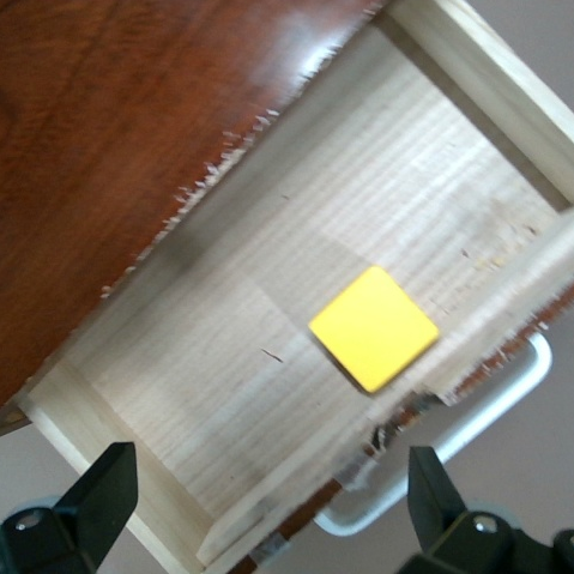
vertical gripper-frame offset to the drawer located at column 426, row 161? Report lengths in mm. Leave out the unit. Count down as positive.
-123
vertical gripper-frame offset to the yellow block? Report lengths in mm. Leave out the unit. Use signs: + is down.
-30
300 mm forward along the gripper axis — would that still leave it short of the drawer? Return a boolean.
False
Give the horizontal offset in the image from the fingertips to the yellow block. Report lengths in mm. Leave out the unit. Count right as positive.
45
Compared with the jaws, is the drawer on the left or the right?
right
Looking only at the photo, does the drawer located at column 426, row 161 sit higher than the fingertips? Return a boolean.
True
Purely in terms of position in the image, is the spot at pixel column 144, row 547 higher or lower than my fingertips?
Lower
